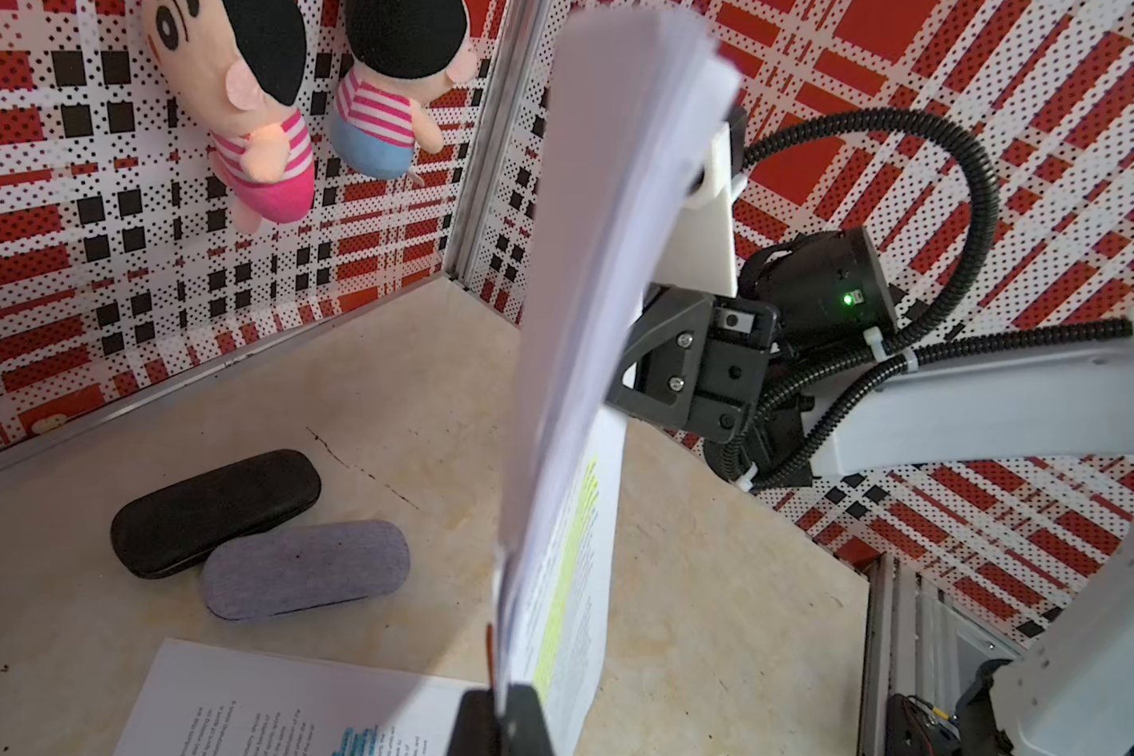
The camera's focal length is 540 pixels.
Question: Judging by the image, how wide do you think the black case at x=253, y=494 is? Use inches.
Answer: It measures about 2.3 inches.

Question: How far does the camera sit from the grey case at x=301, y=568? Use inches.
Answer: Looks like 16.8 inches.

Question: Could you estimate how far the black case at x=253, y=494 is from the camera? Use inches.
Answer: The camera is 18.2 inches from the black case at x=253, y=494.

